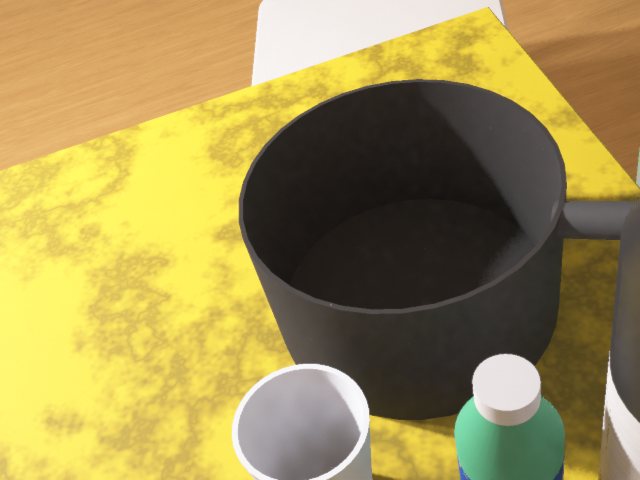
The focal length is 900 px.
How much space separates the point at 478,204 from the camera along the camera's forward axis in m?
0.674

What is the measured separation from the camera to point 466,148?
2.100 ft

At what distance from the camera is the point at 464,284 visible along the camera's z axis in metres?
0.630

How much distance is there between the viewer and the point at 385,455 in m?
0.557

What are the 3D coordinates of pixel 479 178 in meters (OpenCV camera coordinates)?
(0.116, -0.045, 0.654)

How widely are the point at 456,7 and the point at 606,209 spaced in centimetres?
114.3

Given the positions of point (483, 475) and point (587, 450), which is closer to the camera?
point (483, 475)

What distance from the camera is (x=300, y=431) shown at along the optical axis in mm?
528

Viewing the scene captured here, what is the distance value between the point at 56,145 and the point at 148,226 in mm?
1648

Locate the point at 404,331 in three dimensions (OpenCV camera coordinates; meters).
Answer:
(0.046, 0.050, 0.496)

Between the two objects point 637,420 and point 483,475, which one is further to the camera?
point 483,475

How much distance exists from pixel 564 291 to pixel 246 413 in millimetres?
249

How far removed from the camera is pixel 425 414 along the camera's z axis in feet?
1.851

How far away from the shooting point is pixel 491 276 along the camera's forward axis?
2.068 feet

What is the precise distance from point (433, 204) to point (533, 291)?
0.181m

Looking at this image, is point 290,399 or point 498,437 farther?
point 290,399

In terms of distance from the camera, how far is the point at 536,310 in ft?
1.759
